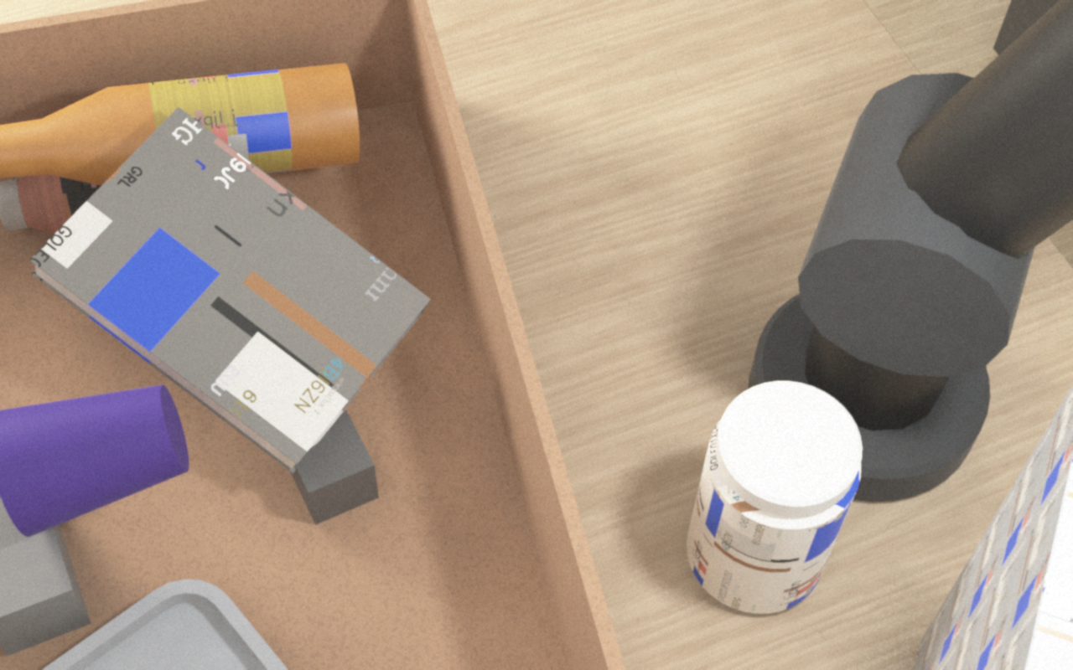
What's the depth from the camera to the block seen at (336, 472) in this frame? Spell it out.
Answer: thirty-three inches
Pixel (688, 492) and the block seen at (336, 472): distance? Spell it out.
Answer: eight inches
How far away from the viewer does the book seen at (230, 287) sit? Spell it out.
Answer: thirty-three inches
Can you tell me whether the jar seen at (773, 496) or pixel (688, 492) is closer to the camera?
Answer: the jar seen at (773, 496)
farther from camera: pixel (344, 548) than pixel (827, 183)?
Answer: no
